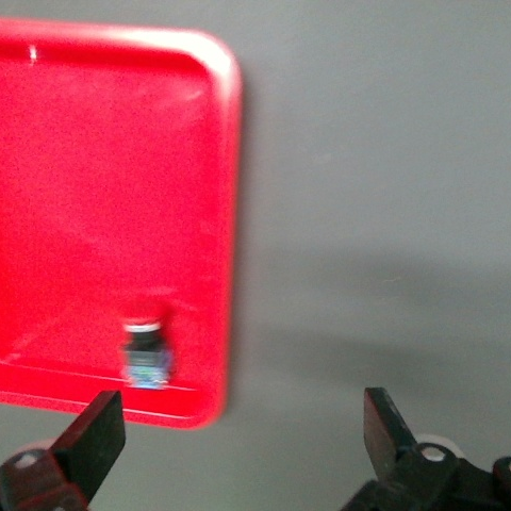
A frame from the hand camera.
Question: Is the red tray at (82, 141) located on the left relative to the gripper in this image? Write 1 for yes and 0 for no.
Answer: 1

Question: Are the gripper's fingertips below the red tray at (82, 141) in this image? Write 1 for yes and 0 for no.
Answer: 1.

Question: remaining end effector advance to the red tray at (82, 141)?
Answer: 7.5 in more.

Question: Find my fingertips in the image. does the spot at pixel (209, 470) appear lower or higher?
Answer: In the image, the spot at pixel (209, 470) appears lower than the fingertips.

